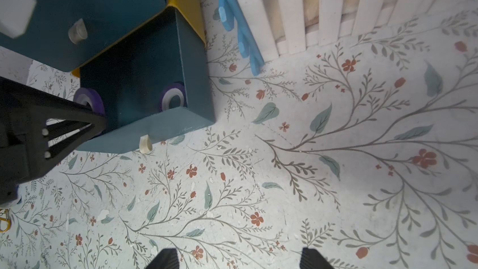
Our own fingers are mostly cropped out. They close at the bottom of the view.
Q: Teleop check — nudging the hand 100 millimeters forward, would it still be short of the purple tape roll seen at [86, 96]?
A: Yes.
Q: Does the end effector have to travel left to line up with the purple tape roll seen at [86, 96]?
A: Yes.
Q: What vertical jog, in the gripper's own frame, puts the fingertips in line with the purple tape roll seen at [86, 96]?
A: 40 millimeters up.
